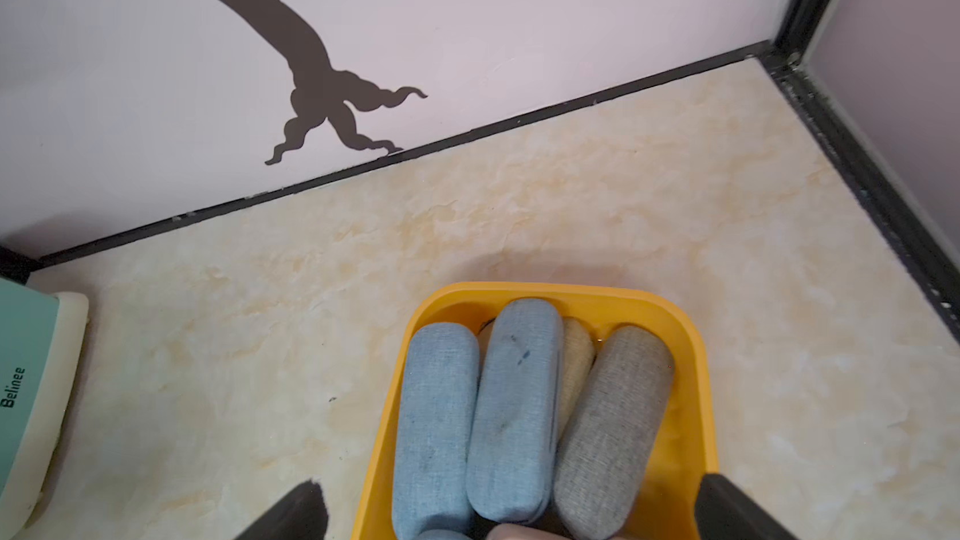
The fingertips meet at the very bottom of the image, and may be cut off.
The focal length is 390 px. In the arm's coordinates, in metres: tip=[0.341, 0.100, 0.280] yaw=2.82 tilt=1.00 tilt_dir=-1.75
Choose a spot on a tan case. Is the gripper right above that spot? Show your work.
Tan case: pixel (578, 357)
Where the gripper would land: (577, 515)
Error right in the image ≈ 0.007 m
Error up in the image ≈ 0.115 m
Image right, in the arm's axes = (cos(yaw), sin(yaw)) = (cos(2.82), sin(2.82)) = (-0.949, 0.316)
Image up, in the arm's axes = (-sin(yaw), cos(yaw)) = (-0.316, -0.949)
Move = error right × image right + error up × image up = 0.007 × (-0.949, 0.316) + 0.115 × (-0.316, -0.949) = (-0.043, -0.107) m
New position = tip + move = (0.341, 0.100) + (-0.043, -0.107) = (0.298, -0.007) m
Distance to move = √((-0.043)² + (-0.107)²) = 0.115 m
Lined up (within 0.02 m)? 0.115 ≥ 0.02, so no
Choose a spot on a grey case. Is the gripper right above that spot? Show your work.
Grey case: pixel (615, 434)
Where the gripper would land: (577, 515)
Error right in the image ≈ 0.031 m
Error up in the image ≈ 0.049 m
Image right, in the arm's axes = (cos(yaw), sin(yaw)) = (cos(2.82), sin(2.82)) = (-0.949, 0.316)
Image up, in the arm's axes = (-sin(yaw), cos(yaw)) = (-0.316, -0.949)
Move = error right × image right + error up × image up = 0.031 × (-0.949, 0.316) + 0.049 × (-0.316, -0.949) = (-0.045, -0.037) m
New position = tip + move = (0.341, 0.100) + (-0.045, -0.037) = (0.296, 0.063) m
Distance to move = √((-0.045)² + (-0.037)²) = 0.058 m
Lined up (within 0.02 m)? 0.058 ≥ 0.02, so no
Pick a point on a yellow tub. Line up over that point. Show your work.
Yellow tub: pixel (546, 290)
Where the gripper would land: (577, 515)
Error right in the image ≈ -0.015 m
Error up in the image ≈ 0.163 m
Image right, in the arm's axes = (cos(yaw), sin(yaw)) = (cos(2.82), sin(2.82)) = (-0.949, 0.316)
Image up, in the arm's axes = (-sin(yaw), cos(yaw)) = (-0.316, -0.949)
Move = error right × image right + error up × image up = -0.015 × (-0.949, 0.316) + 0.163 × (-0.316, -0.949) = (-0.037, -0.159) m
New position = tip + move = (0.341, 0.100) + (-0.037, -0.159) = (0.304, -0.059) m
Distance to move = √((-0.037)² + (-0.159)²) = 0.163 m
Lined up before the move (within 0.02 m)? 0.163 ≥ 0.02, so no
